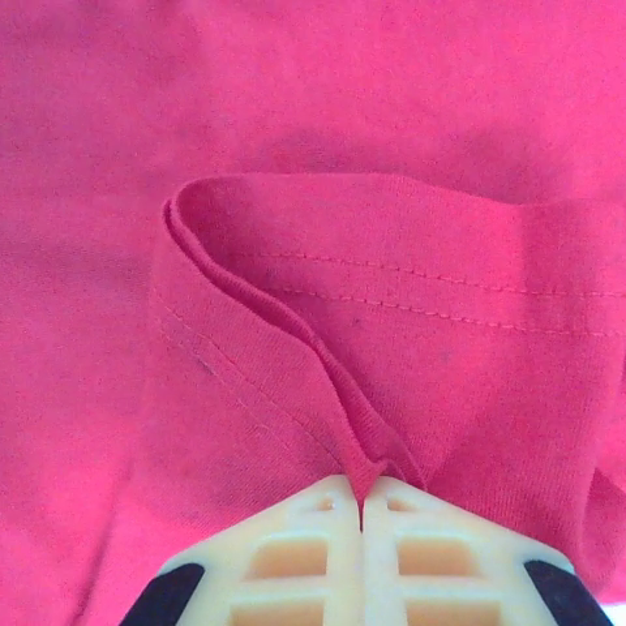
Query: Up or down, going by the wrist camera, to point the end effector at the red t-shirt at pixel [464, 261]?
Result: up
Query: Need the left-right offset of the red t-shirt wrt the fingertips. Use millimetres. Leave out the unit. Use signs: + is left.
Result: -22
Query: Is the red t-shirt still farther away than 46 mm along the line the tool tip is pointing?
Result: no
